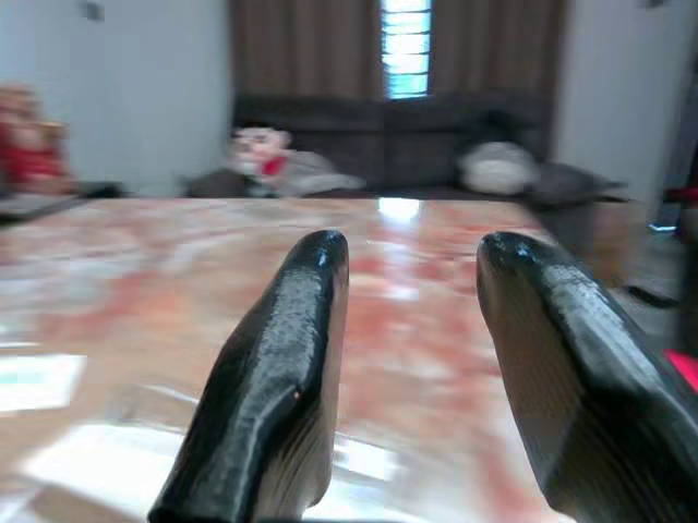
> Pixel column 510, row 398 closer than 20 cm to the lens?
yes
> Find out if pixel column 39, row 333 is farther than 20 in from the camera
no
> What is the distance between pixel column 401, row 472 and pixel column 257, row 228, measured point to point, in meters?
0.565 m
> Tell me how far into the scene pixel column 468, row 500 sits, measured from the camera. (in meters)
0.236 m
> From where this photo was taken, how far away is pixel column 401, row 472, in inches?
10.0 in
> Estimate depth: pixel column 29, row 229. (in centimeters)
81.7 cm
